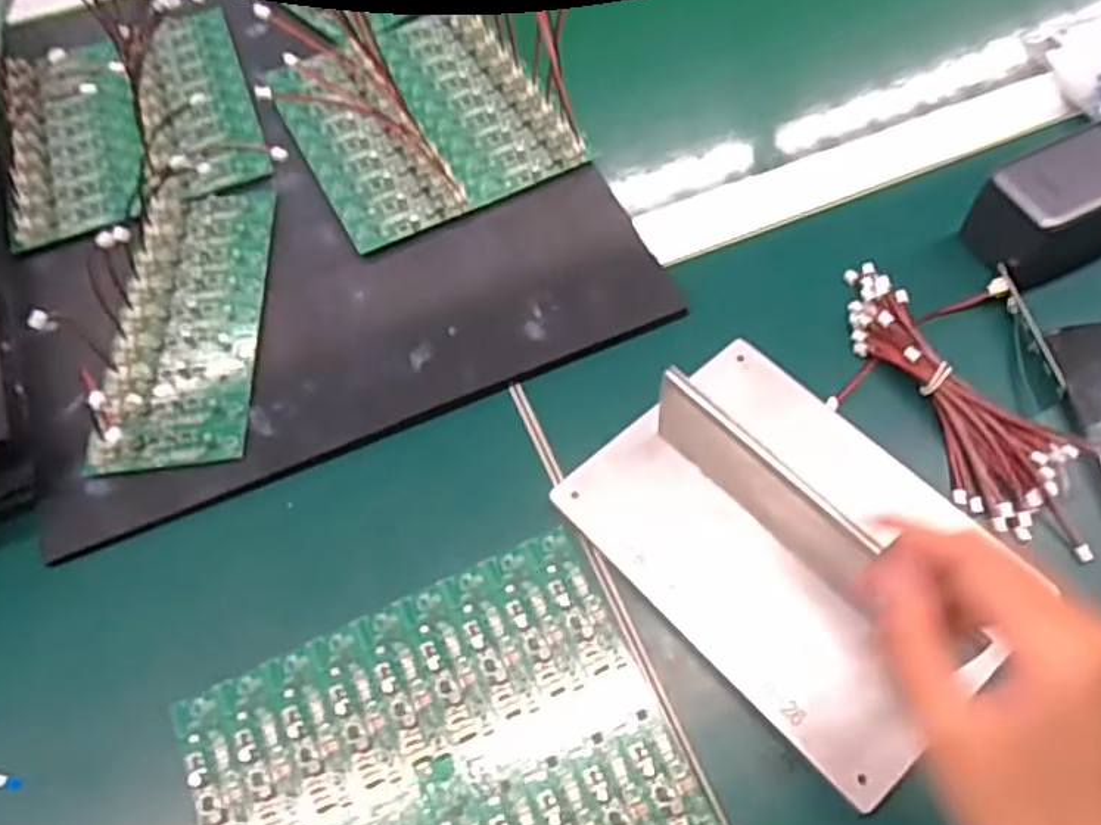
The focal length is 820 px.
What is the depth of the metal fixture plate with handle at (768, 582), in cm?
37.8
